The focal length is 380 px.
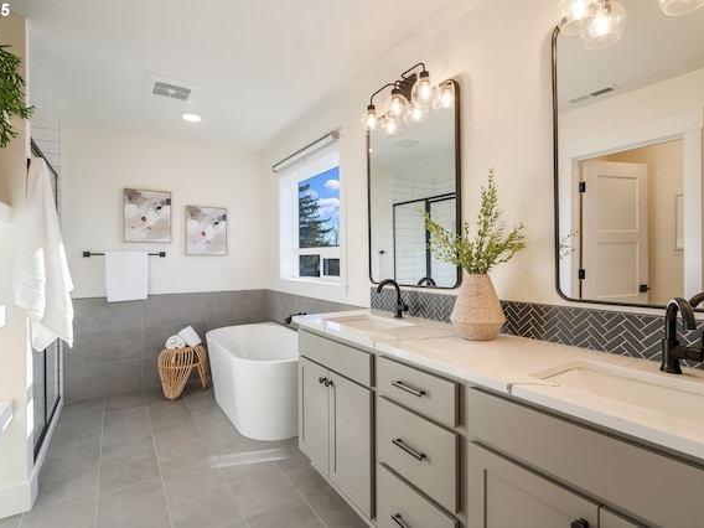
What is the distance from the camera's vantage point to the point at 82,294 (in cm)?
337

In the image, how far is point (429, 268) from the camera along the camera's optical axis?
6.99ft

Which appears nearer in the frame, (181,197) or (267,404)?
(267,404)

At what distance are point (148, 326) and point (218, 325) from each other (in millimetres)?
669

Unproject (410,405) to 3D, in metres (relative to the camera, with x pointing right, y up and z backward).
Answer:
(0.22, -0.52, -1.39)

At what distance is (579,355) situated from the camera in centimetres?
133

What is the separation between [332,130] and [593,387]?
239cm

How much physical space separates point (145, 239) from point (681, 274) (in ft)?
12.8

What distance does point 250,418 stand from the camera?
268 centimetres

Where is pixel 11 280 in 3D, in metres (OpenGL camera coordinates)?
(-1.74, -0.09, -1.92)

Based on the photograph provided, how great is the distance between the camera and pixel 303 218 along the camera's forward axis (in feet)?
12.9

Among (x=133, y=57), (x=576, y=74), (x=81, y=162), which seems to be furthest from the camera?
(x=81, y=162)

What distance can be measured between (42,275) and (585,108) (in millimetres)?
2575

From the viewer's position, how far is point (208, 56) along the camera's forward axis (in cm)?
226

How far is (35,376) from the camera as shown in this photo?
90.5 inches

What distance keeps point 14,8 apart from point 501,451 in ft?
9.30

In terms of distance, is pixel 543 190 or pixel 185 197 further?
pixel 185 197

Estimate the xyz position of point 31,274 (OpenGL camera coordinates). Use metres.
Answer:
(-1.60, -0.05, -1.87)

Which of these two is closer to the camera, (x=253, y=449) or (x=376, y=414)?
(x=376, y=414)

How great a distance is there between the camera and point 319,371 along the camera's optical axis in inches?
79.4

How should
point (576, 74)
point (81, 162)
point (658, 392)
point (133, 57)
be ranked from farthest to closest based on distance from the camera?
point (81, 162) > point (133, 57) > point (576, 74) > point (658, 392)

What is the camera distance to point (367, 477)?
1635 mm

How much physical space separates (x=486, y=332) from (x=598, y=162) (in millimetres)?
755
